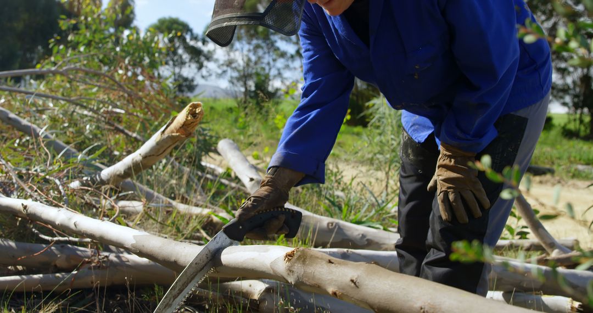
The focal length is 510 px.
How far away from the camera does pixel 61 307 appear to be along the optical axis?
2.44m

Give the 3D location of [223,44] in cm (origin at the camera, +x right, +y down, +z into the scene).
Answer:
(-26, -41, 183)

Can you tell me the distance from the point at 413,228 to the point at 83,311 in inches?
67.4

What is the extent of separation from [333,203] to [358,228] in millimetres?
594

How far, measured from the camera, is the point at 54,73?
4.52 m

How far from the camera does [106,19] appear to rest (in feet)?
22.1

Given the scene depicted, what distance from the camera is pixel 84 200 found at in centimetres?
335

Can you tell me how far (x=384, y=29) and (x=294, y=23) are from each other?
1.31 ft

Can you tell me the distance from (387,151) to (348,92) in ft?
8.65

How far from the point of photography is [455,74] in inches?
76.9

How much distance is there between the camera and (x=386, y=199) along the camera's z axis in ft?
13.8

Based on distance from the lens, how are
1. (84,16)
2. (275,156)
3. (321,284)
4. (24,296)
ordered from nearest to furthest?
(321,284) → (275,156) → (24,296) → (84,16)

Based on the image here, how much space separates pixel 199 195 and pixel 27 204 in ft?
4.83

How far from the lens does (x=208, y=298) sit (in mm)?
2596

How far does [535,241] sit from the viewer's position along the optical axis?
3564mm

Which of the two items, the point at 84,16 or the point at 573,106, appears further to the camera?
the point at 573,106

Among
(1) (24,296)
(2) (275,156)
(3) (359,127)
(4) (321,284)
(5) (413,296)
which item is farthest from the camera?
(3) (359,127)

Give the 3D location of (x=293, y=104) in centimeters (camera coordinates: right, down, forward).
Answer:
(-4, -61, 595)

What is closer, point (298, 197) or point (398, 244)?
point (398, 244)

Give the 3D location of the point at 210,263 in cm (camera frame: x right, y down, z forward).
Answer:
(-34, 43, 201)

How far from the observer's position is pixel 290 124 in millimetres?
2230

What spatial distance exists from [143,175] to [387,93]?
2.64 metres

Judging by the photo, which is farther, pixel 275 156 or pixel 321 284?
pixel 275 156
